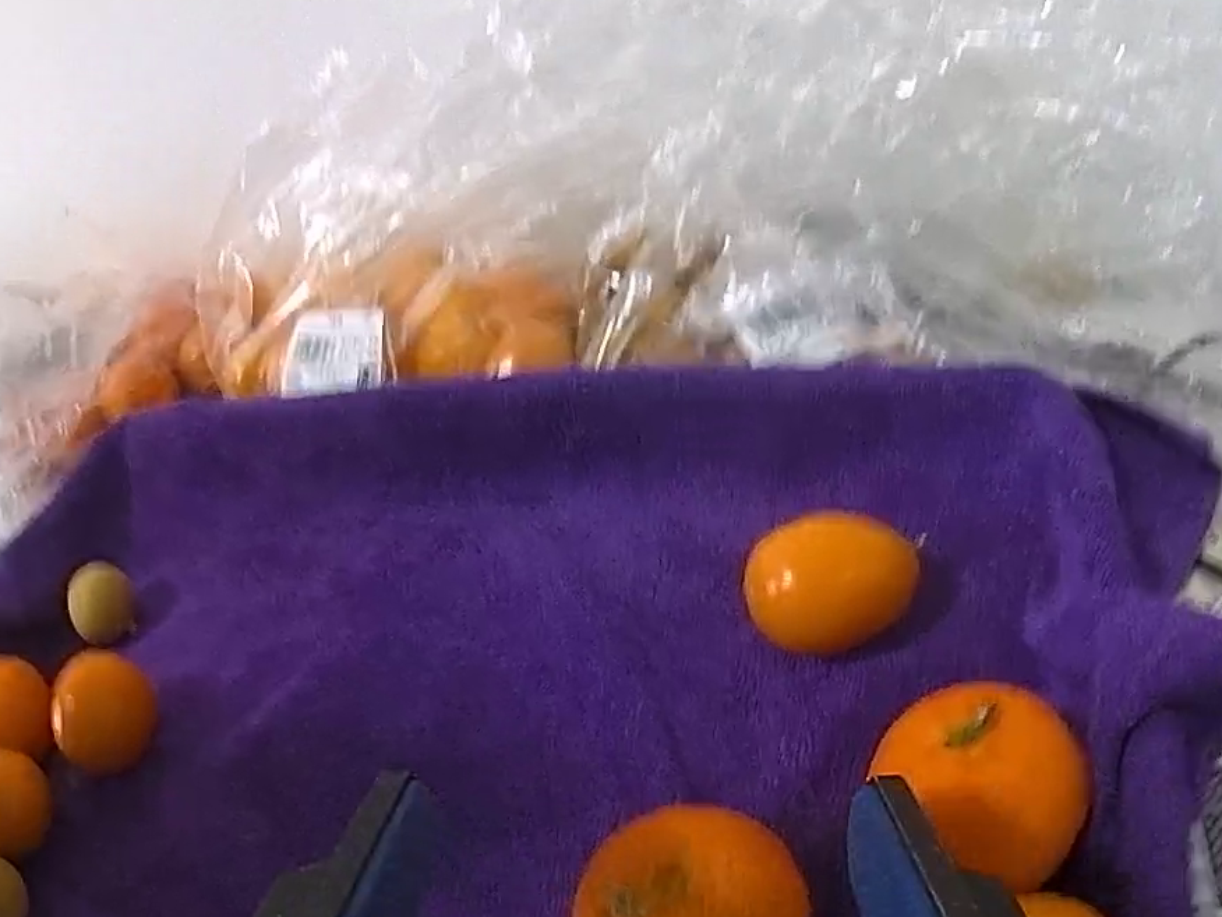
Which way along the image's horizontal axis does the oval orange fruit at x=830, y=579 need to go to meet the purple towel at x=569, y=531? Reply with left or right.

left

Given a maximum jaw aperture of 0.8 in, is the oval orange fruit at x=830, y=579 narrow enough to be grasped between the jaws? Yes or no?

no

